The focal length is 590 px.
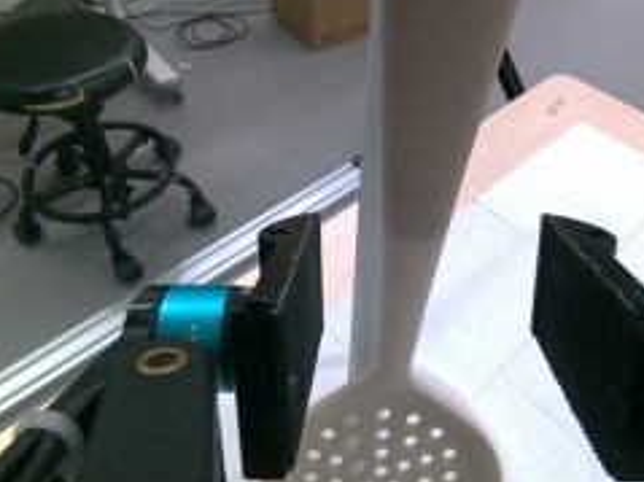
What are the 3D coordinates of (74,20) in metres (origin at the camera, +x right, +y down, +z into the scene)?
(-0.478, -0.430, 1.166)

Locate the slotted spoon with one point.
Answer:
(402, 356)

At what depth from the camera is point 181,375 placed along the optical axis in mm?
69

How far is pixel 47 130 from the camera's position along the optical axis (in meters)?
1.583

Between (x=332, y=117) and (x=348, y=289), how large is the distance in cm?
126.0

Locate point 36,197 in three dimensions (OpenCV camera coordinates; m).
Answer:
(-0.598, -0.092, 1.280)

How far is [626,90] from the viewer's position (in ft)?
5.825

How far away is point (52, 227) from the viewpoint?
1.411m

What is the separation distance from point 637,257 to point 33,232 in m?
1.261

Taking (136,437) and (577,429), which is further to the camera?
(577,429)

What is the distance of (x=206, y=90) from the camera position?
176.6 cm

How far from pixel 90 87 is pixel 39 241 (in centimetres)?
49.1

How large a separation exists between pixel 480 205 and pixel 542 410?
0.210 m

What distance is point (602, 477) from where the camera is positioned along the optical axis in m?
0.383

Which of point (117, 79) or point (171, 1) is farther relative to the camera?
point (171, 1)

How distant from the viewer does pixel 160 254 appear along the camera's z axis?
1363 millimetres

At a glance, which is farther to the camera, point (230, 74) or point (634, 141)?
point (230, 74)

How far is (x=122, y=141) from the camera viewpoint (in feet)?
4.824
